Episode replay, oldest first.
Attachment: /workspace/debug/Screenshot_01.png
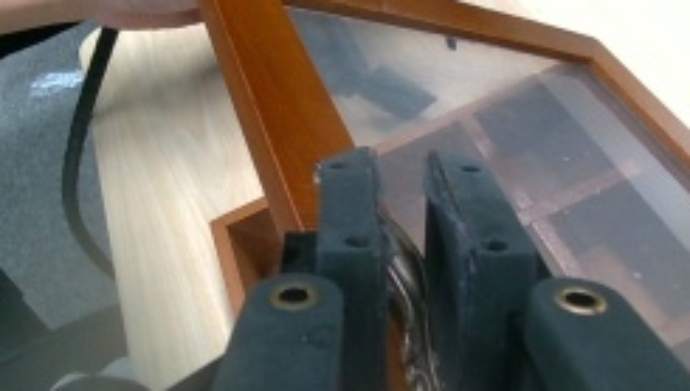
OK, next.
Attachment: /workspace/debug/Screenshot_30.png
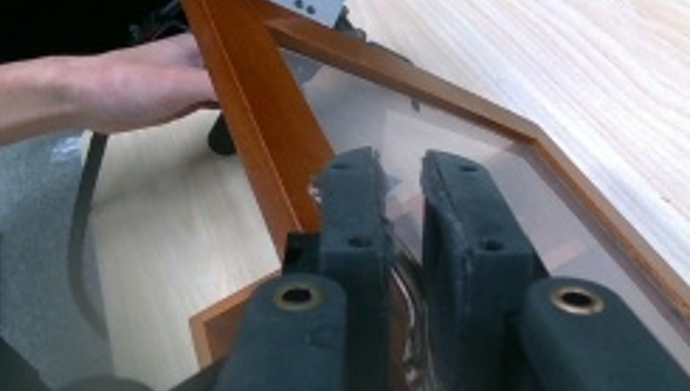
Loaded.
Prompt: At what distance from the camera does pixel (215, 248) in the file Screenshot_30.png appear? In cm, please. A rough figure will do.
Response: That's 41cm.

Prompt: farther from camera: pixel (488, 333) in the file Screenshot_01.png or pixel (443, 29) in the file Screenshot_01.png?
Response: That would be pixel (443, 29) in the file Screenshot_01.png.

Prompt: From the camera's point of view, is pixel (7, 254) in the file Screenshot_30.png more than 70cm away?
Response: yes

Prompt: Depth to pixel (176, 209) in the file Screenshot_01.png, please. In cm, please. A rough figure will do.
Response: Roughly 37cm from the viewpoint.

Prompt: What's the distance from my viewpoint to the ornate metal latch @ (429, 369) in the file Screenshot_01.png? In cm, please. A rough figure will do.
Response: The depth is 10cm.

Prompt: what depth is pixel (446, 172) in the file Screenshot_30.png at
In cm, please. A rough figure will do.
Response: 10cm, roughly.

